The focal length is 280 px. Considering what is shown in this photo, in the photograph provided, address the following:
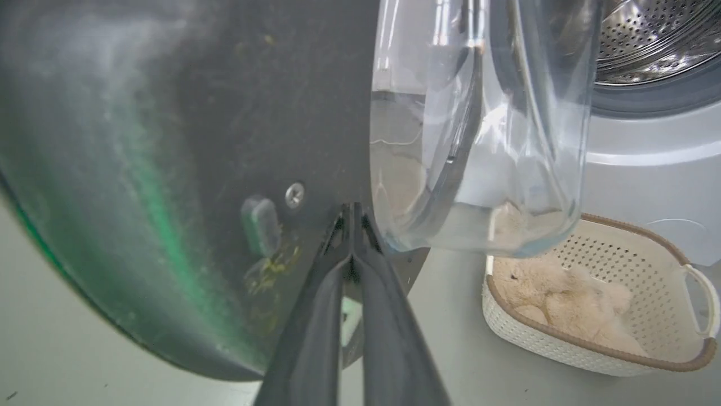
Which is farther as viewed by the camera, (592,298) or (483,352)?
(483,352)

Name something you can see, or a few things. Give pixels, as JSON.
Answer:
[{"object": "door", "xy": [168, 141]}, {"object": "small grey bumper", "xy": [259, 225]}, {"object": "screw", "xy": [294, 195]}]

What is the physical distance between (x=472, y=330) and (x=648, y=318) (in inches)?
11.59

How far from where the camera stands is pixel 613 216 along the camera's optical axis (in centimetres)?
50.6

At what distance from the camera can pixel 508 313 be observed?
16.09 inches

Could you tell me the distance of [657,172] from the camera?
1.380 feet

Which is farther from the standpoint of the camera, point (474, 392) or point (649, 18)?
point (649, 18)

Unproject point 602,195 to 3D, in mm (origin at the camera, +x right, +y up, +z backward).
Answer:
(450, 3, -488)

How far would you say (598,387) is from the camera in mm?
426

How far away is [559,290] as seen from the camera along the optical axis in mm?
433

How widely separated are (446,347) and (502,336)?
10.3cm

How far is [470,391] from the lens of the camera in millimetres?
456

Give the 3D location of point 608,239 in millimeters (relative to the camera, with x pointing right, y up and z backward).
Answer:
(459, -77, -484)

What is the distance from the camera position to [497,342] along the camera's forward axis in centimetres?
49.9

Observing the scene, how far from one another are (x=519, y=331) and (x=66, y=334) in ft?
3.064

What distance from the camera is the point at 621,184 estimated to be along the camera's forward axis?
1.508 ft

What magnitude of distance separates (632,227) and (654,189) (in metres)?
0.073
